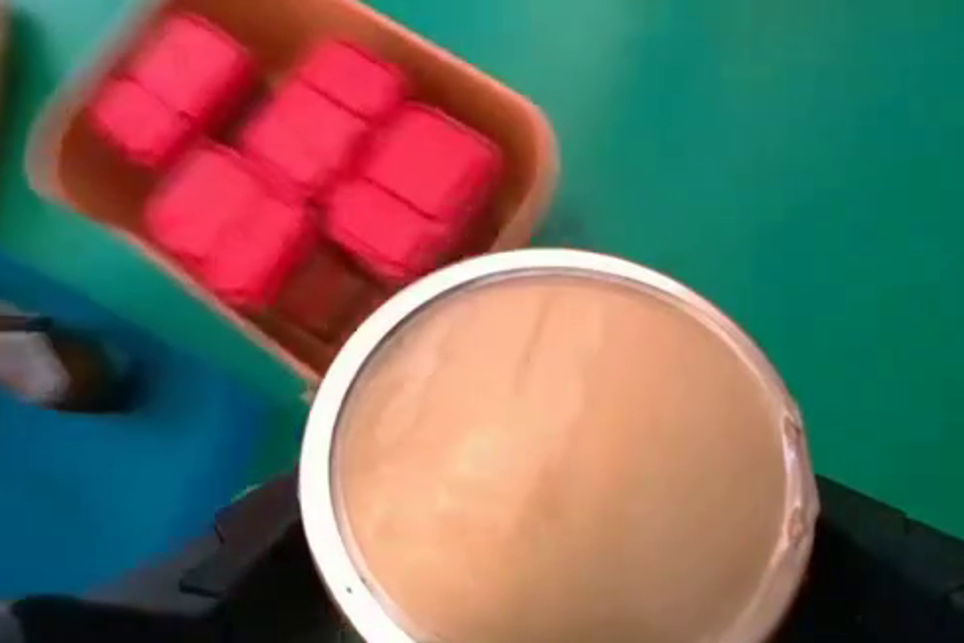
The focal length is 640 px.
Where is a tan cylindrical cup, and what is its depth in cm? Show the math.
Location: (556, 464)
Endpoints: (298, 479), (813, 479)
Apparent size = 813 - 298 = 515 px
True size ~ 6.0 cm
Depth = focal length * true size / apparent size = 640 * 6.0 / 515 = 7.5 cm
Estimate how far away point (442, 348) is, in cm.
8.3
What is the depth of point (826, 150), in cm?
31.6
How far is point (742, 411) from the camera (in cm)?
7.8
